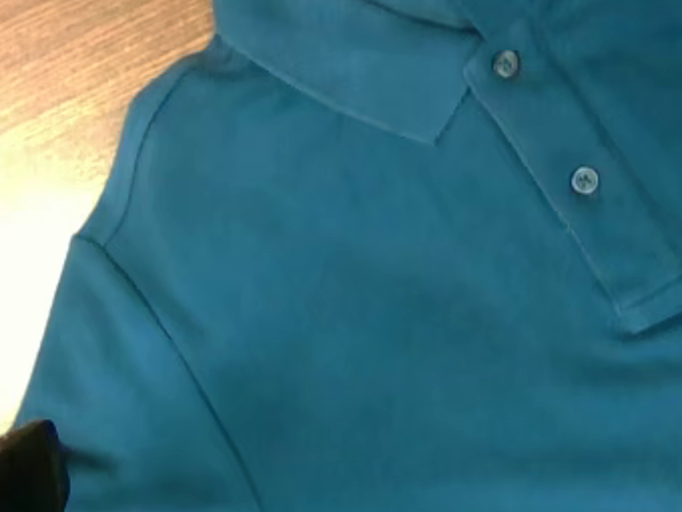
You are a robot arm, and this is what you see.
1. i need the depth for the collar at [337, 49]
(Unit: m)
0.30 m, roughly.
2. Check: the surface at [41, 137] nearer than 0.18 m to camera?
No
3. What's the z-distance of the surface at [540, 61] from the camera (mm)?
It's 272 mm away.
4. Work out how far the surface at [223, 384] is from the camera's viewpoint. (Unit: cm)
It's about 33 cm away.
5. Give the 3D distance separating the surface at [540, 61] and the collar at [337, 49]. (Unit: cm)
Approximately 9 cm.
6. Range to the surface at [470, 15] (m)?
Looks like 0.28 m.
